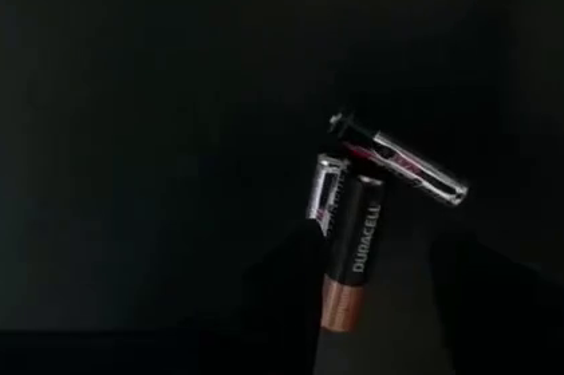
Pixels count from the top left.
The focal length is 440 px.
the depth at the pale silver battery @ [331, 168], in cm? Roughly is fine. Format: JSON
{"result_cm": 13}
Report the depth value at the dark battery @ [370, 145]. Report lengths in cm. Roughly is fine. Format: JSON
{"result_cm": 13}
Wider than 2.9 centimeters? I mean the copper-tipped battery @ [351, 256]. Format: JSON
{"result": false}
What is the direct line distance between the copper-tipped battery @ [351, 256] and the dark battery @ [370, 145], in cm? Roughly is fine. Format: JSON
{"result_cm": 4}
